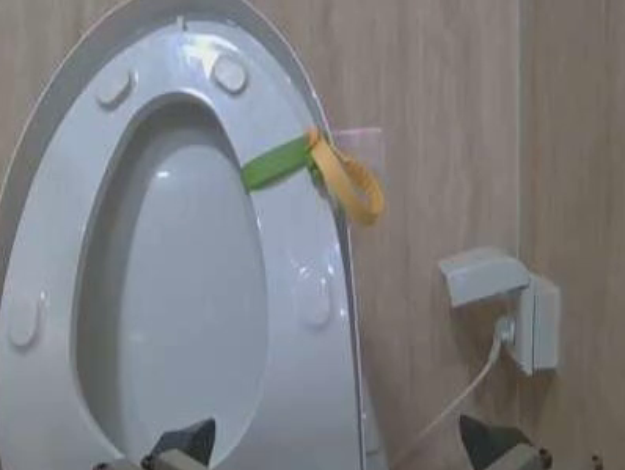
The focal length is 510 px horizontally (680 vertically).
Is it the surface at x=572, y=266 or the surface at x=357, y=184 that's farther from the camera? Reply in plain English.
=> It's the surface at x=572, y=266.
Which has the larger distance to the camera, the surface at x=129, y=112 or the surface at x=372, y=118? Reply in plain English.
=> The surface at x=372, y=118 is the farther one.
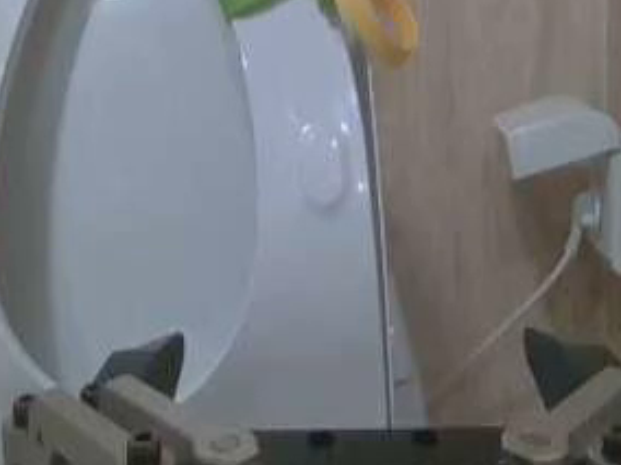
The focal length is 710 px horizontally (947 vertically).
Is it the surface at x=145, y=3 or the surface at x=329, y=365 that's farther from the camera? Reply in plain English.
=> It's the surface at x=145, y=3.
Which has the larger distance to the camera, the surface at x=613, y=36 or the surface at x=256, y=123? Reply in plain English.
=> The surface at x=613, y=36 is the farther one.
